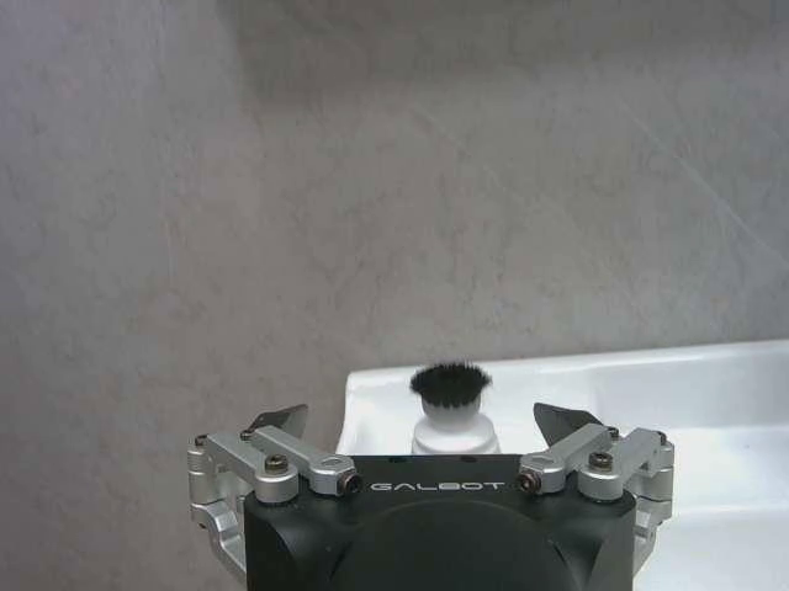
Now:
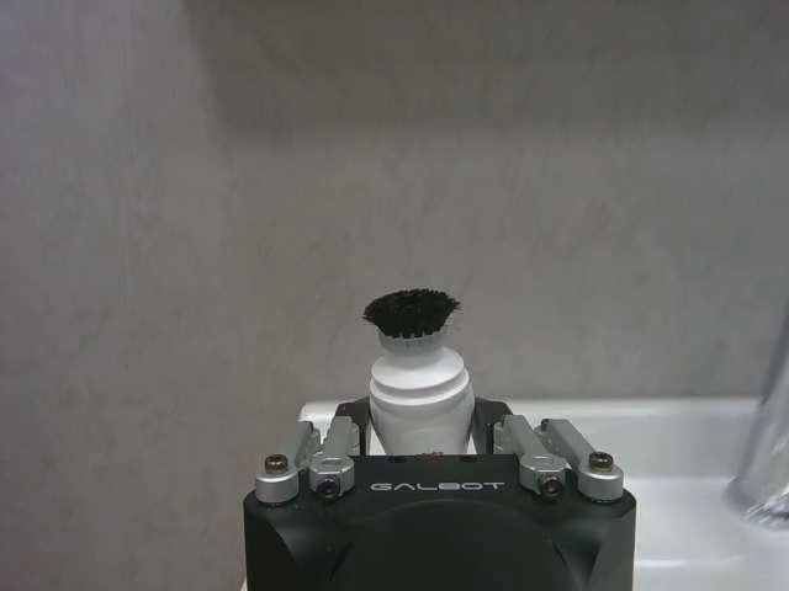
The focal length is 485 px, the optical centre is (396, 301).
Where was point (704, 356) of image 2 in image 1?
[765, 295]
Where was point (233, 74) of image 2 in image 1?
[261, 43]
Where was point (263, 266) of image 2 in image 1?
[300, 234]
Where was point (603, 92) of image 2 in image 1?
[635, 24]
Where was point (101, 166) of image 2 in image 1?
[139, 147]
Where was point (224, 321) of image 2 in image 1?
[265, 293]
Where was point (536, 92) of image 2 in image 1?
[565, 31]
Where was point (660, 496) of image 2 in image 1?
[730, 444]
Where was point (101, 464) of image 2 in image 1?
[153, 448]
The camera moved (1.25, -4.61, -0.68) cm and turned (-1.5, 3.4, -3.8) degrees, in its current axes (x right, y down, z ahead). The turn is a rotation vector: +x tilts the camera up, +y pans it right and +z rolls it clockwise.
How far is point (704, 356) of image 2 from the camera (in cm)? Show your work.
In image 1: (765, 295)
Lens distortion: small
Without the rotation = (765, 295) rotated by (1.5, -3.4, 3.8) degrees = (722, 305)
Parallax in y = 305 - 356 = -51 px
Pixels from centre = 305 - 301 = 4 px
Depth = (focal length × move down - pixels from centre × move ahead) / parallax = (485 × (-4.61) - 4 × (-0.68)) / (-51) = (-2235.85 - (-2.72)) / (-51) = -2233.13 / (-51) = 43.8 cm
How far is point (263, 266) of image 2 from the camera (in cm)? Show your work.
In image 1: (300, 234)
Lens distortion: small
Without the rotation = (300, 234) rotated by (1.5, -3.4, 3.8) degrees = (274, 213)
Parallax in y = 213 - 266 = -53 px
Pixels from centre = 213 - 301 = -88 px
Depth = (focal length × move down - pixels from centre × move ahead) / parallax = (485 × (-4.61) - (-88) × (-0.68)) / (-53) = (-2235.85 - 59.84) / (-53) = -2295.69 / (-53) = 43.3 cm
